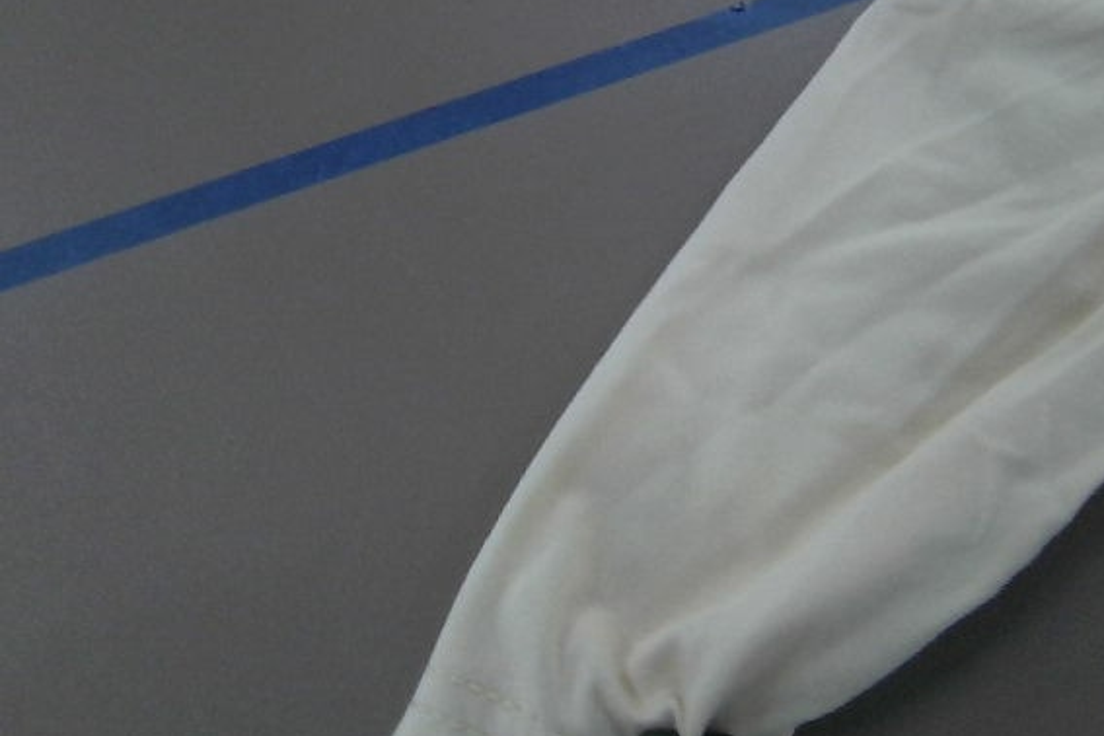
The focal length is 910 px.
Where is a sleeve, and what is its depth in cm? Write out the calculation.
Pixel: (962, 285)
Edge pixels: (708, 214), (1077, 507)
Size in the image = √((1077 - 708)² + (507 - 214)²) = 471 px
Physical size ≈ 9.4 cm
Distance = focal length · physical size / size in the image = 910 · 9.4 / 471 = 18.2 cm
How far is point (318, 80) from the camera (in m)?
0.218
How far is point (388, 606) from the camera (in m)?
0.173
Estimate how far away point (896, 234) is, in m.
0.197
